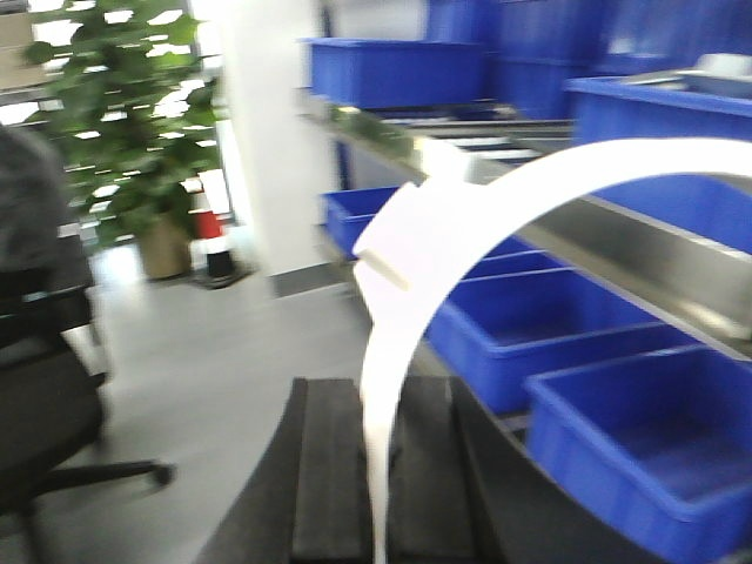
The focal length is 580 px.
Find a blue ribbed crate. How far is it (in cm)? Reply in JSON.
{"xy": [364, 73], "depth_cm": 168.2}
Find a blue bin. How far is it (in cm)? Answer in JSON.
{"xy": [643, 435], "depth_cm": 116.3}
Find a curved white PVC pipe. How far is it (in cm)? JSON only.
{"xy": [435, 247], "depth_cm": 11.4}
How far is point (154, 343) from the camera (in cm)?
251.5
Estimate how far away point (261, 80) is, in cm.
241.3
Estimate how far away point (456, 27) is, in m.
1.929
